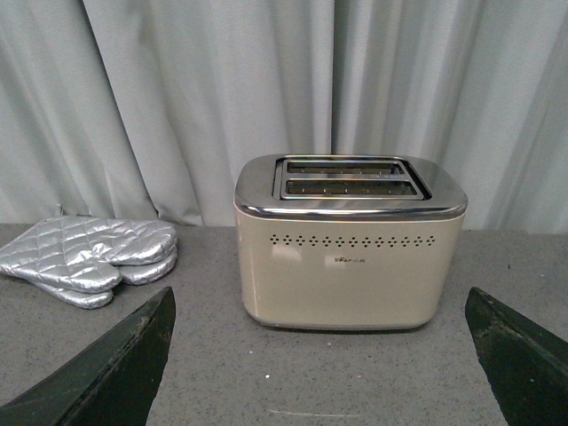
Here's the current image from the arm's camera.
> Can you estimate how wide the toaster actually is?
23.0 cm
